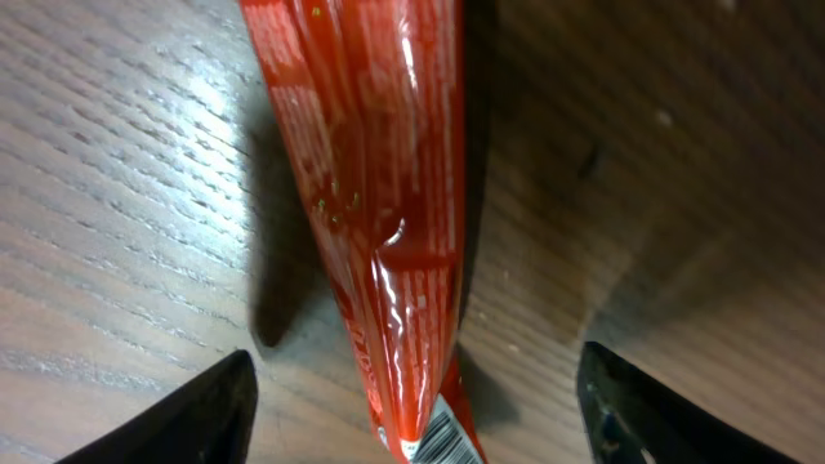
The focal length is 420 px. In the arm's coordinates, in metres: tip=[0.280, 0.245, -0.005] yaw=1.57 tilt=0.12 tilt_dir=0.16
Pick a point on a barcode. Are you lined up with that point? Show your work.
Barcode: at (440, 445)
Where the gripper would land: (407, 383)
Error right in the image ≈ 0.007 m
Error up in the image ≈ -0.010 m
Image right, in the arm's axes = (cos(yaw), sin(yaw)) = (cos(1.57), sin(1.57)) = (0.001, 1.000)
Image up, in the arm's axes = (-sin(yaw), cos(yaw)) = (-1.000, 0.001)
Move = error right × image right + error up × image up = 0.007 × (0.001, 1.000) + (-0.010) × (-1.000, 0.001) = (0.010, 0.007) m
Goal = tip + move = (0.280, 0.245) + (0.010, 0.007) = (0.290, 0.252) m
Distance to move = √(0.010² + 0.007²) = 0.012 m
Lined up (within 0.02 m)? 0.012 < 0.02, so yes
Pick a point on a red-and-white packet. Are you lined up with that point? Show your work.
Red-and-white packet: at (359, 57)
Where the gripper would land: (407, 383)
Error right in the image ≈ -0.006 m
Error up in the image ≈ 0.070 m
Image right, in the arm's axes = (cos(yaw), sin(yaw)) = (cos(1.57), sin(1.57)) = (0.001, 1.000)
Image up, in the arm's axes = (-sin(yaw), cos(yaw)) = (-1.000, 0.001)
Move = error right × image right + error up × image up = -0.006 × (0.001, 1.000) + 0.070 × (-1.000, 0.001) = (-0.070, -0.006) m
Goal = tip + move = (0.280, 0.245) + (-0.070, -0.006) = (0.210, 0.239) m
Distance to move = √((-0.070)² + (-0.006)²) = 0.070 m
Lined up (within 0.02 m)? 0.070 ≥ 0.02, so no
